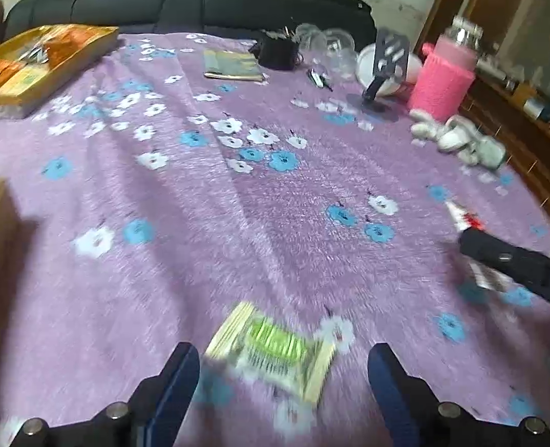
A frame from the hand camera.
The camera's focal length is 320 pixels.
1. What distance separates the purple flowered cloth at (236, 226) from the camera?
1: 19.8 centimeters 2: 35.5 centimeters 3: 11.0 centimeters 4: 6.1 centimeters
1
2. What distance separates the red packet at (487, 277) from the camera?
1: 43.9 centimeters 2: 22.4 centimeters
2
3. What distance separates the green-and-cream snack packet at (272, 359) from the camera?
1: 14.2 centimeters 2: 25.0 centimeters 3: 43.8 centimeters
1
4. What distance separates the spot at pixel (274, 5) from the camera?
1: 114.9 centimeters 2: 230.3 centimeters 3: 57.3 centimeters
1
